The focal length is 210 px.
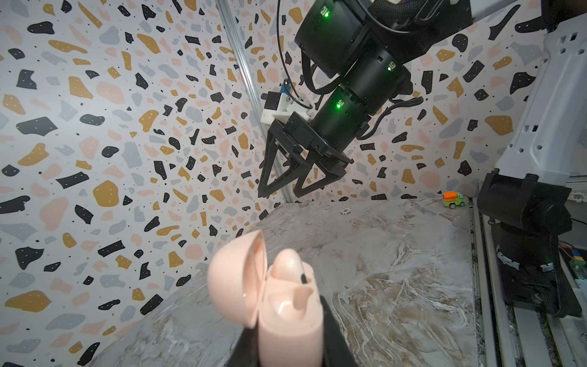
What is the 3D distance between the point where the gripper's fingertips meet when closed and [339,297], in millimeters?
369

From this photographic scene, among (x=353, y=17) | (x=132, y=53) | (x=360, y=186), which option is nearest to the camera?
(x=353, y=17)

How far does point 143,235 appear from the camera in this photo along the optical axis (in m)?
0.61

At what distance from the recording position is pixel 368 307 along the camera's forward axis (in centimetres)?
37.7

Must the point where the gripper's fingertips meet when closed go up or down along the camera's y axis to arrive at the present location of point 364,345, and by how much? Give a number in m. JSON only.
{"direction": "down", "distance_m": 0.171}

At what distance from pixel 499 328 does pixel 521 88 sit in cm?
52.9

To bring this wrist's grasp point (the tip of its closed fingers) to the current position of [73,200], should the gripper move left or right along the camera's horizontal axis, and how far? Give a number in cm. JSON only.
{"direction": "left", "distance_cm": 52.8}

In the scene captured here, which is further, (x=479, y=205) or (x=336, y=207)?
(x=336, y=207)

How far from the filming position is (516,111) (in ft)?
1.68

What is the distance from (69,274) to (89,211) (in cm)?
14.4

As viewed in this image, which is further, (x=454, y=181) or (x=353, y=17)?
(x=454, y=181)

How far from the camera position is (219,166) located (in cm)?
80.9

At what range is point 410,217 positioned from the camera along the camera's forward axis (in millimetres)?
571

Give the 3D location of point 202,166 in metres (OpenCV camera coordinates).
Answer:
(-0.317, -0.093, 0.758)

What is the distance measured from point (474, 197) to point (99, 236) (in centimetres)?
104.7

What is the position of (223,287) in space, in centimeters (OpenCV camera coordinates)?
(-2.0, 2.7, 6.3)

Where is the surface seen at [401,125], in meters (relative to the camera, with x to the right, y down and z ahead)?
(0.366, -0.206, 0.668)

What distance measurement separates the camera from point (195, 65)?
29.43 inches

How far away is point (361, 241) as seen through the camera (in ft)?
1.81

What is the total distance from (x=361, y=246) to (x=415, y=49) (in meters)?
0.42

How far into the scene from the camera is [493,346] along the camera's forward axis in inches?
10.74

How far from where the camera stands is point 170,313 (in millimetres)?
552

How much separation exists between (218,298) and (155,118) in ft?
2.46

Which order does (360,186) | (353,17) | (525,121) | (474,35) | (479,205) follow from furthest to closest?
(360,186) → (474,35) → (479,205) → (525,121) → (353,17)

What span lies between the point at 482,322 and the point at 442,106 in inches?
20.69

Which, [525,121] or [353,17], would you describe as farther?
[525,121]

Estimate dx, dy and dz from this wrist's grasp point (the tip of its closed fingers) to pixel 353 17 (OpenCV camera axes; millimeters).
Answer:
(66, -218, 115)
